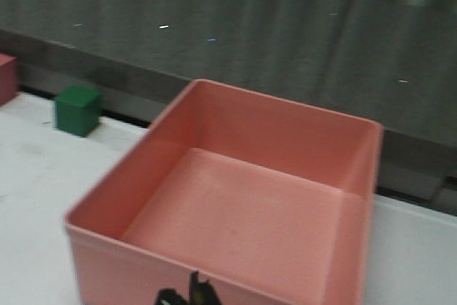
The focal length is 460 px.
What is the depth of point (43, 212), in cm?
52.4
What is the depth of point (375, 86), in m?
0.650
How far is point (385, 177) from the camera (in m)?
0.596
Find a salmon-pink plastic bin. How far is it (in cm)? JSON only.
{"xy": [244, 188], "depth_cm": 58.5}
